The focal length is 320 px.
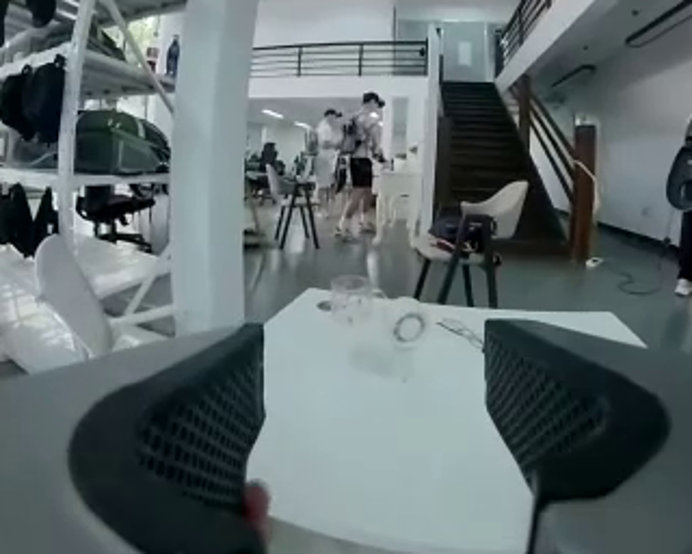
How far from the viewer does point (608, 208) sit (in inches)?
144.52

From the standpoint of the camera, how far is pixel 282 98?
5591mm

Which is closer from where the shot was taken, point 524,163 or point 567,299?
point 567,299

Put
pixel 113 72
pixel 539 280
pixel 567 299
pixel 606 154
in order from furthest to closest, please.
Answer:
pixel 606 154
pixel 539 280
pixel 567 299
pixel 113 72

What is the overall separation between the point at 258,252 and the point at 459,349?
2.50m

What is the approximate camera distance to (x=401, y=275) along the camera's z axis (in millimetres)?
2545

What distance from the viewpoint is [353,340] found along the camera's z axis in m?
0.68

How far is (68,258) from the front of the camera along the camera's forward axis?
747 millimetres

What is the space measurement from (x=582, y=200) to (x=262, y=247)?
2.97m

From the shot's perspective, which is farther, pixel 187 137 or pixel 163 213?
pixel 163 213

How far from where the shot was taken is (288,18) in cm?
503.2

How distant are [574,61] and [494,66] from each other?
2143 mm

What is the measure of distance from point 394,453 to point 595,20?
3622mm

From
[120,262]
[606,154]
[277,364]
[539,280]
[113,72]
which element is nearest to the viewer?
[277,364]

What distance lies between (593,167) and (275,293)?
2.82 m

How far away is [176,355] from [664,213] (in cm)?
430.5

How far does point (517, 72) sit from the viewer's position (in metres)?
3.73

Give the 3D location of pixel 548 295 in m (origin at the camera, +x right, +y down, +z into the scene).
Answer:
(1.395, 0.199, 2.120)

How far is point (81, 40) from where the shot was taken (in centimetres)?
66.1

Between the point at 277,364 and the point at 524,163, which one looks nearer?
the point at 277,364

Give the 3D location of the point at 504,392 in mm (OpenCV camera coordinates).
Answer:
(42, 33, 86)

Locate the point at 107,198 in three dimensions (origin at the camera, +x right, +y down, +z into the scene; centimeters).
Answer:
(-178.4, -46.9, 211.3)

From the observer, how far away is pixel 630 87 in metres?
2.64
